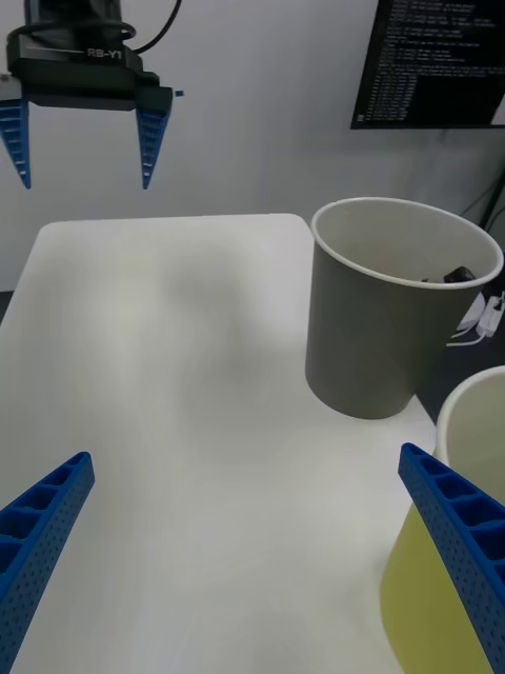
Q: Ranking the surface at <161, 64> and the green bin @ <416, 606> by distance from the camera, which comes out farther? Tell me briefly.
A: The surface at <161, 64>, by depth.
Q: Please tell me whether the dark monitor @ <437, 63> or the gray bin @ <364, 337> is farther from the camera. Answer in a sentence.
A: The dark monitor is the more distant one.
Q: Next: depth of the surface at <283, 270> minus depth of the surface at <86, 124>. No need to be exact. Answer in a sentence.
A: My estimate is -711 millimeters.
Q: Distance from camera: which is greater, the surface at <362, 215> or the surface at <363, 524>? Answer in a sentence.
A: That's the surface at <362, 215>.
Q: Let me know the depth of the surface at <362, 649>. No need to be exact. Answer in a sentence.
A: The depth is 355 millimeters.
